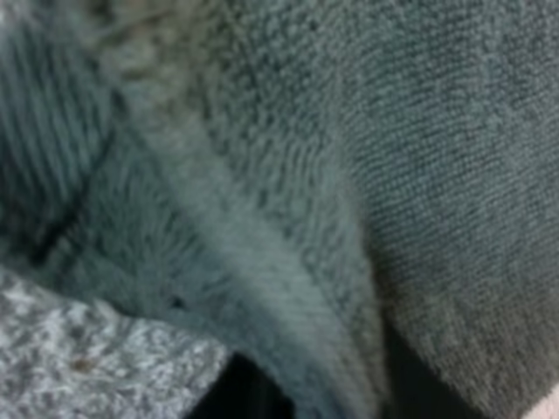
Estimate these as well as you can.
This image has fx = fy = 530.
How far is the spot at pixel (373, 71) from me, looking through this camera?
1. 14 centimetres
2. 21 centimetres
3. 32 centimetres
1
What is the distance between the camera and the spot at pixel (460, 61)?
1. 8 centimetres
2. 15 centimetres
2
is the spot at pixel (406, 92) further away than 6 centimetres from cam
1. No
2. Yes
2
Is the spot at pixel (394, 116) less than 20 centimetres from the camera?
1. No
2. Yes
2
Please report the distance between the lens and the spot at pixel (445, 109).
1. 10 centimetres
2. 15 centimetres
2
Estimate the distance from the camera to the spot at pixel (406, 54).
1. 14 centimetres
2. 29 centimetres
1
